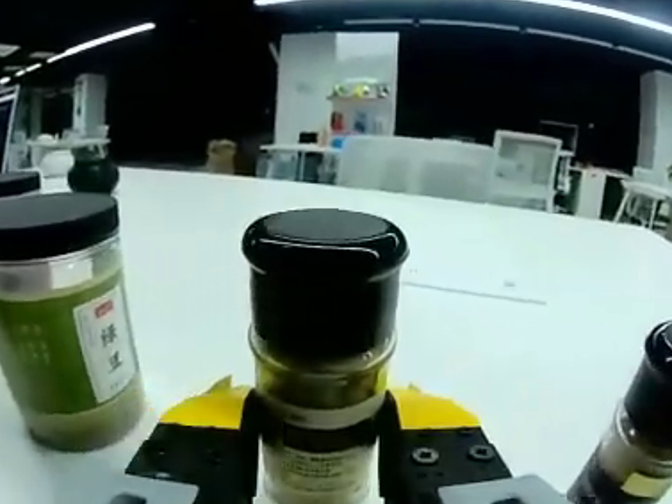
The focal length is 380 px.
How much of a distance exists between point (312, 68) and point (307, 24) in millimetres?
666

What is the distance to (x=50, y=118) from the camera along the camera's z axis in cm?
413.2

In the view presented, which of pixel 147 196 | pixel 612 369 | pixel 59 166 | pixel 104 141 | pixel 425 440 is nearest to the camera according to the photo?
pixel 425 440

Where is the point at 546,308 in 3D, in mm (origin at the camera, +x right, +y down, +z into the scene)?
(215, 63, 341)

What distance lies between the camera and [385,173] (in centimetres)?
107.2

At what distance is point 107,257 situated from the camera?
14.5 centimetres

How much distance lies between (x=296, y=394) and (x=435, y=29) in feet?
16.499

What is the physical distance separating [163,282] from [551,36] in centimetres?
549.2

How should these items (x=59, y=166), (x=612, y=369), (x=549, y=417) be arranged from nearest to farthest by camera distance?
(x=549, y=417)
(x=612, y=369)
(x=59, y=166)

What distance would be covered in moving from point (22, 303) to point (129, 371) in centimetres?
6.8

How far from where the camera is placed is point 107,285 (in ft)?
0.477

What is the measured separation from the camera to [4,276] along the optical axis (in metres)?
0.107

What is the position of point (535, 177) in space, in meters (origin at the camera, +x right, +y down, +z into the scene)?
(1.234, -0.432, 2.053)

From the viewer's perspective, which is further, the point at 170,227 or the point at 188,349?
the point at 170,227

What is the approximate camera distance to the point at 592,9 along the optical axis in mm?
2560

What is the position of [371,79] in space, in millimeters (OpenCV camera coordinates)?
(407, -1879, 3799)

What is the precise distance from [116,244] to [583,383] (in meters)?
0.307

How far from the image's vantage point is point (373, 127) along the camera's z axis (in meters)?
3.912

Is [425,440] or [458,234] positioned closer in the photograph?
[425,440]

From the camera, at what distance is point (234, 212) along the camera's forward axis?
670mm

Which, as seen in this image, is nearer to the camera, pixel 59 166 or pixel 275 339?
pixel 275 339

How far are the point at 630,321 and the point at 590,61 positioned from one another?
18.193 ft

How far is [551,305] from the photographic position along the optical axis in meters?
0.348
